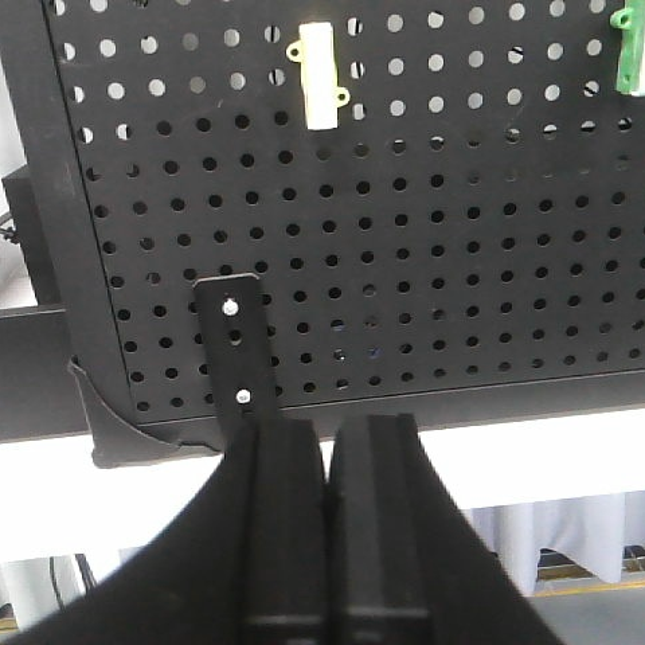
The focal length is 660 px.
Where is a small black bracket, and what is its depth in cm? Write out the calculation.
Position in the image: (235, 329)
Edges: (207, 362), (270, 351)
Size in pixels = sqrt((270 - 207)^2 + (362 - 351)^2) = 64 px
Physical size: about 3.0 cm
Distance = focal length * physical size / size in pixels = 660 * 3.0 / 64 = 30.9 cm
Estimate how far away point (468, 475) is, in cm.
32.1
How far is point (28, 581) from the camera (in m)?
1.214
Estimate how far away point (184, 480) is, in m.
0.324
